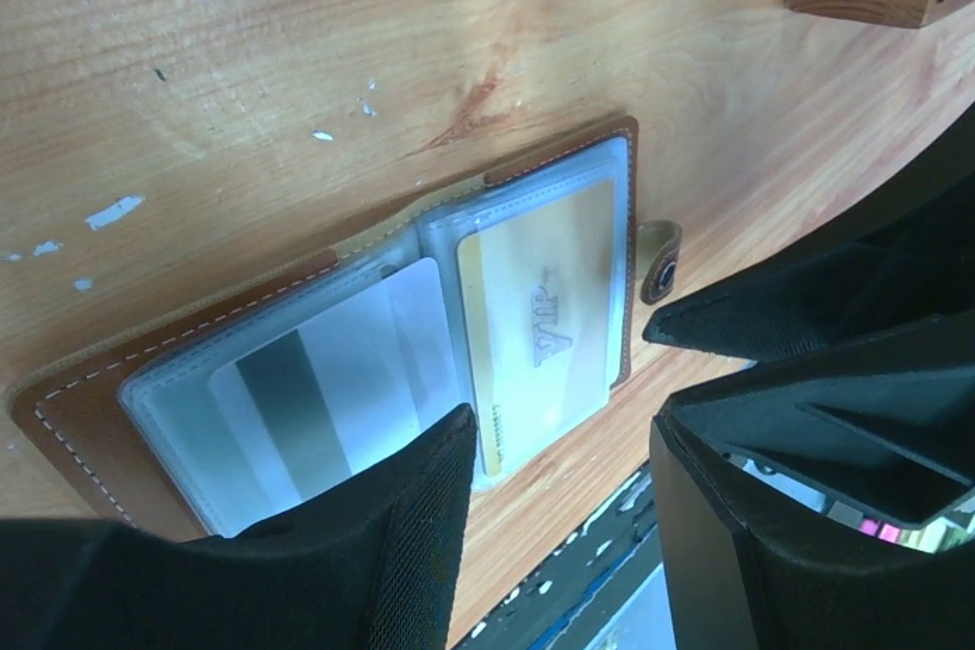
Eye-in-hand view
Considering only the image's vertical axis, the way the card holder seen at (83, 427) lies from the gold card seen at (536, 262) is down.
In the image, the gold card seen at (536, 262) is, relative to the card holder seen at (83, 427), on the right.
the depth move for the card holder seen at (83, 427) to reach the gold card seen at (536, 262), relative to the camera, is farther
